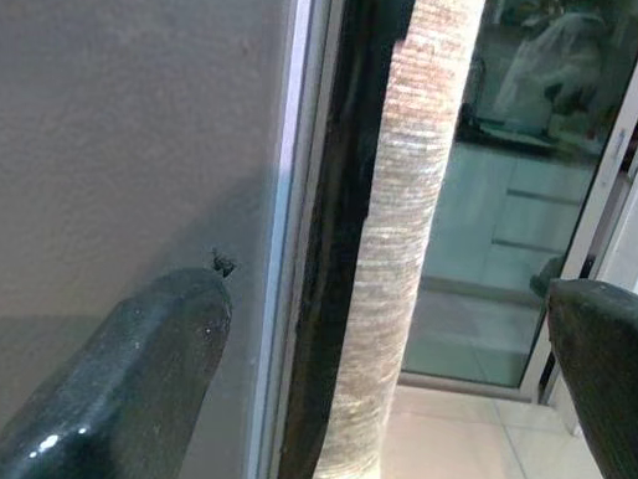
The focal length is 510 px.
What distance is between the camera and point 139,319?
0.242ft

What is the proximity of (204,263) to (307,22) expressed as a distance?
0.195 ft

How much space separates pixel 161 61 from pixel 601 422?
105 millimetres

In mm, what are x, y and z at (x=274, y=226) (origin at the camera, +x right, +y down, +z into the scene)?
(-10, -3, 122)

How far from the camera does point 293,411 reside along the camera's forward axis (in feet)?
0.480

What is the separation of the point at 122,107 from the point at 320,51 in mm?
44

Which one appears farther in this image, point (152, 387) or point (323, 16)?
point (323, 16)

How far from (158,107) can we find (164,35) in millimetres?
15

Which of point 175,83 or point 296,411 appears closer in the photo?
point 175,83

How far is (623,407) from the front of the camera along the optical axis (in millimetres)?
71

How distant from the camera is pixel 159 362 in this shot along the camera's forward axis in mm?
70

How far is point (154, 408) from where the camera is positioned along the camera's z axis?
0.224ft

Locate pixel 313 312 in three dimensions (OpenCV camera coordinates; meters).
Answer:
(-0.001, 0.019, 0.131)

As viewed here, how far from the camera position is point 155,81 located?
0.108m

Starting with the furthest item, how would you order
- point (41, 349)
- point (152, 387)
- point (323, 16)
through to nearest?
1. point (41, 349)
2. point (323, 16)
3. point (152, 387)

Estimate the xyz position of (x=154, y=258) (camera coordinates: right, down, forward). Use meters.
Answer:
(-0.039, 0.005, 0.123)

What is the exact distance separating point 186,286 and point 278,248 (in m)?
0.041

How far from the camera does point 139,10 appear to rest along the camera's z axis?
4.01 inches

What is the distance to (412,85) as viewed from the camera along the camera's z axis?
109mm

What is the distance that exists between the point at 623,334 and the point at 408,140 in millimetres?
61

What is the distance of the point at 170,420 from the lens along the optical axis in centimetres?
7.4

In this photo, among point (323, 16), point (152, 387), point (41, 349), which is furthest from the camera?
point (41, 349)
